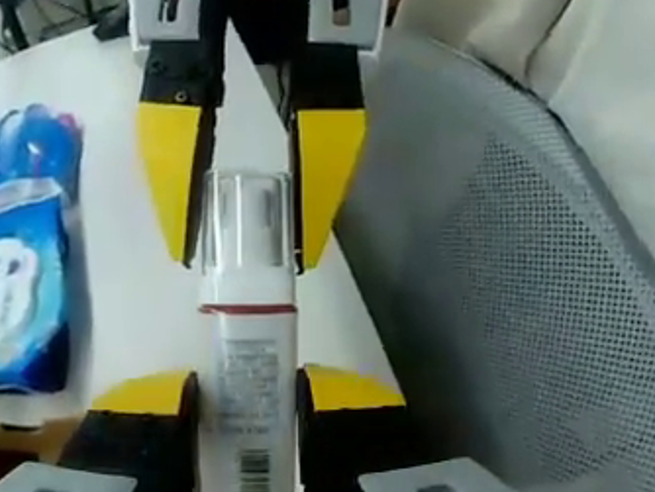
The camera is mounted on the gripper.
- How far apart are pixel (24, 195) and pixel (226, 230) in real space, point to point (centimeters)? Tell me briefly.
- Straight-line distance, pixel (24, 195) to pixel (226, 230): 31.5 centimeters.
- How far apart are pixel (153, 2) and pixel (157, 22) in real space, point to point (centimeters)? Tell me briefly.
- Straight-line distance, pixel (153, 2) to pixel (157, 22): 0.8 centimeters.
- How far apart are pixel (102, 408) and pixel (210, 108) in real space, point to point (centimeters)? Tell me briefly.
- Straight-line distance, pixel (102, 408) to pixel (210, 108): 9.1 centimeters.
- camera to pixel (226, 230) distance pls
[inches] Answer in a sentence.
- Looking through the camera, pixel (226, 230) is about 4.5 inches away.
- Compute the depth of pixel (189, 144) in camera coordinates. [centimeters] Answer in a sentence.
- From the lens, pixel (189, 144) is about 11.0 centimeters away.
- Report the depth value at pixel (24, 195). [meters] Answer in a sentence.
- Pixel (24, 195) appears at a camera distance of 0.305 meters.
